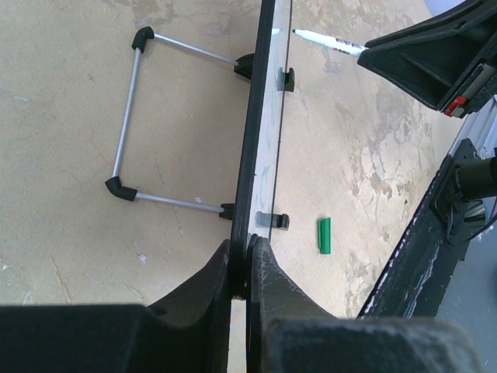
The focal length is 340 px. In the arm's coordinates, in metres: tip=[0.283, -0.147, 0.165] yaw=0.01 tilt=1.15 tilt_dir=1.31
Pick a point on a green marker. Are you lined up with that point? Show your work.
Green marker: at (324, 223)
Spot straight below the gripper: (159, 258)
Error right in the image: about 0.184 m
Error up in the image: about 0.044 m
Image right, in the arm's axes = (cos(yaw), sin(yaw)) = (cos(0.01), sin(0.01)) = (1.000, 0.010)
Image up, in the arm's axes = (-sin(yaw), cos(yaw)) = (-0.010, 1.000)
Move = error right * image right + error up * image up = 0.184 * (1.000, 0.010) + 0.044 * (-0.010, 1.000) = (0.184, 0.046) m
New position = tip + move = (0.283, -0.147) + (0.184, 0.046) = (0.467, -0.101) m
Length of the move = sqrt(0.184^2 + 0.046^2) = 0.190 m
Lined up (within 0.02 m)? 0.190 >= 0.02, so no
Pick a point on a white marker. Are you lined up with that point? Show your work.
White marker: at (333, 43)
Spot straight below the gripper: (159, 258)
Error right in the image: about 0.113 m
Error up in the image: about 0.186 m
Image right, in the arm's axes = (cos(yaw), sin(yaw)) = (cos(0.01), sin(0.01)) = (1.000, 0.010)
Image up, in the arm's axes = (-sin(yaw), cos(yaw)) = (-0.010, 1.000)
Move = error right * image right + error up * image up = 0.113 * (1.000, 0.010) + 0.186 * (-0.010, 1.000) = (0.111, 0.187) m
New position = tip + move = (0.283, -0.147) + (0.111, 0.187) = (0.394, 0.040) m
Length of the move = sqrt(0.111^2 + 0.187^2) = 0.217 m
Lined up (within 0.02 m)? 0.217 >= 0.02, so no
